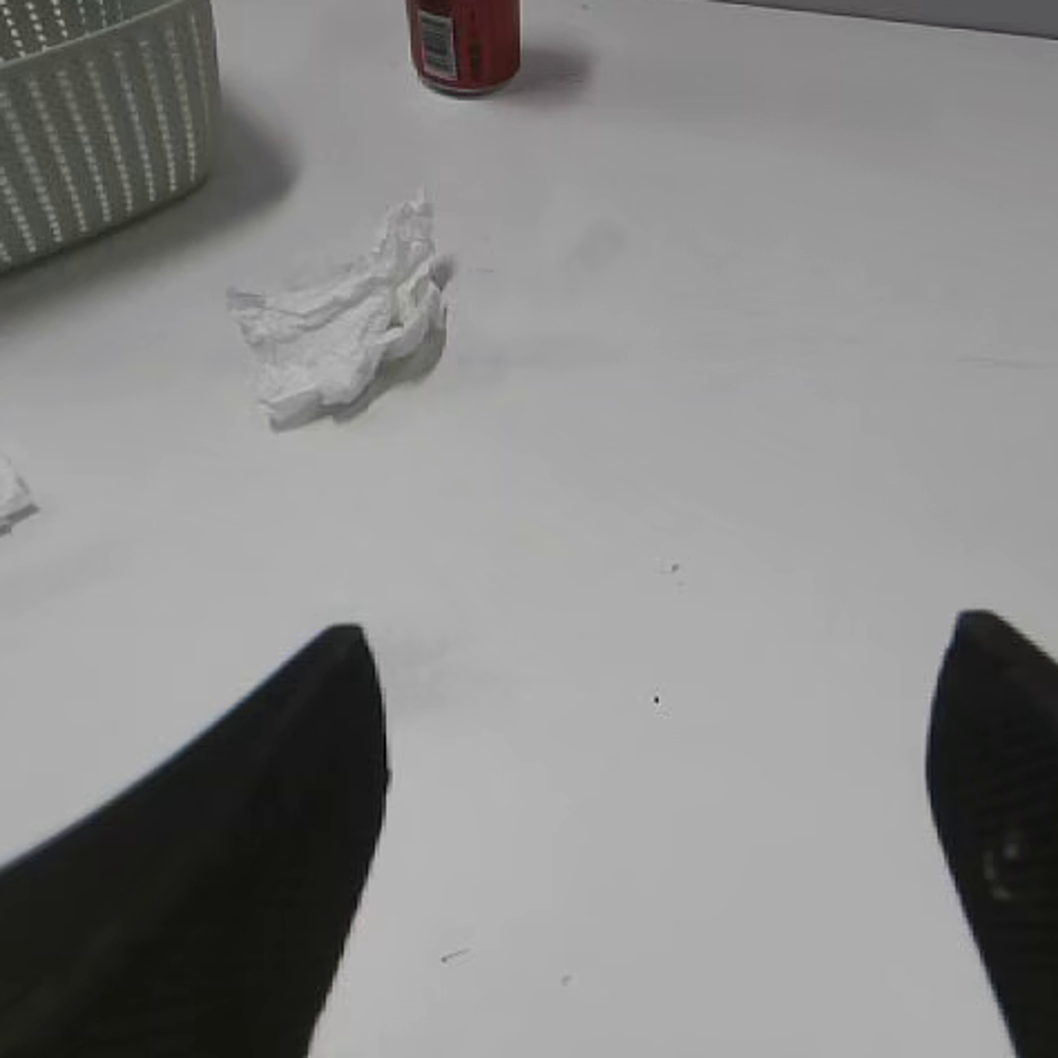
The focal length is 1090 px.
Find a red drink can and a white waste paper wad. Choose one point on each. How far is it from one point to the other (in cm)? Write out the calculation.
Red drink can: pixel (465, 41), depth ≈ 54.9 cm
White waste paper wad: pixel (322, 338), depth ≈ 44.4 cm
Gap in the image plane ≈ 16.6 cm
Depth gap = 54.9 − 44.4 = 10.5 cm
Total distance = √(gap in the image plane² + depth gap²) = √(16.6² + 10.5²) = 19.6 cm
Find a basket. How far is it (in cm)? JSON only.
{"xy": [88, 85], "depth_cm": 42.8}
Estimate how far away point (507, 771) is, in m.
0.339
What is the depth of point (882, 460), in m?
0.433
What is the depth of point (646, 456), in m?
0.424
